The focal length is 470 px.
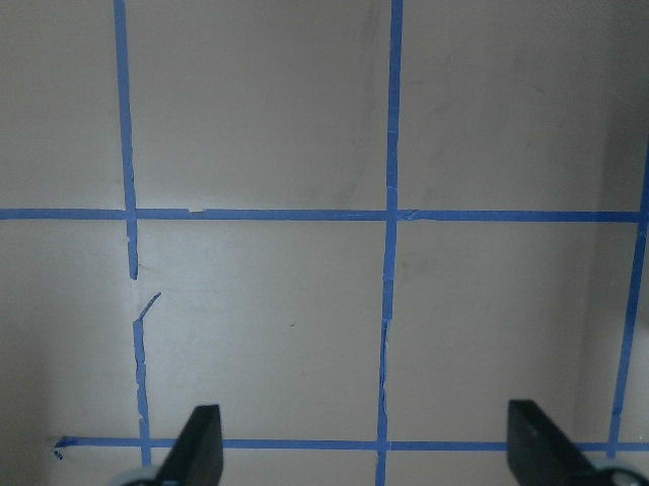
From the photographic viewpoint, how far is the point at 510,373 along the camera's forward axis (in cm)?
47.6

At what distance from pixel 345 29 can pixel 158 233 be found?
0.254 metres

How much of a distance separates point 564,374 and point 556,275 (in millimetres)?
104

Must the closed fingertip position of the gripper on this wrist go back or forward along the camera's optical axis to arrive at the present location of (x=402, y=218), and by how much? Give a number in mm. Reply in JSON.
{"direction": "forward", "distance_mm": 287}

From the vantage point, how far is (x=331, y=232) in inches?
17.72

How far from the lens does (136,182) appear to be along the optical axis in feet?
1.452

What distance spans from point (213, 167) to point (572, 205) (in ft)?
1.111

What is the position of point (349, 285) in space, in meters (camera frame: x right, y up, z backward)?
(0.022, -0.041, -0.460)

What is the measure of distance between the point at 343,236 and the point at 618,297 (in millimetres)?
276

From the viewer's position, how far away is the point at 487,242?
0.451 metres

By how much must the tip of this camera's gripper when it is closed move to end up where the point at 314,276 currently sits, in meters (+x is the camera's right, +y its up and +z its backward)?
(-0.023, 0.025, -0.298)

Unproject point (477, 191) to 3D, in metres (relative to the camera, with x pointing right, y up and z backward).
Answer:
(0.141, 0.048, -0.442)

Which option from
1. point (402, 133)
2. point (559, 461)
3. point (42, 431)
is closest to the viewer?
point (559, 461)

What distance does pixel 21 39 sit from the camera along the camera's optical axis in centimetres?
41.9

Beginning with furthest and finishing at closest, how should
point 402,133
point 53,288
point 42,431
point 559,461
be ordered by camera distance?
point 42,431
point 53,288
point 402,133
point 559,461

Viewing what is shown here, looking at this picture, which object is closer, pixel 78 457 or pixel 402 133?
pixel 402 133

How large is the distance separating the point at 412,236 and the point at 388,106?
122mm

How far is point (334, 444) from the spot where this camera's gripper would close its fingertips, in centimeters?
36.6

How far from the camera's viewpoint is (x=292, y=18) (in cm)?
41.5

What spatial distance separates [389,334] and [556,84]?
0.914 ft

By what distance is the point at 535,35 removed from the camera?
416 millimetres

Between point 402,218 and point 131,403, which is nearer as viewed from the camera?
point 402,218

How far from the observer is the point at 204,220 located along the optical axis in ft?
1.473

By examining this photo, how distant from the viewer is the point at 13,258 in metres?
0.457

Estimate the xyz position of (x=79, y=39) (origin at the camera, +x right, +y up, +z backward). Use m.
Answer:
(-0.220, 0.182, -0.419)

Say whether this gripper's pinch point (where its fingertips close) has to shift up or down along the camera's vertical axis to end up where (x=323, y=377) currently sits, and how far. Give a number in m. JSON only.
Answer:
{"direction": "down", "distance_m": 0.079}

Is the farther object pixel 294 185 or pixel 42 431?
pixel 42 431
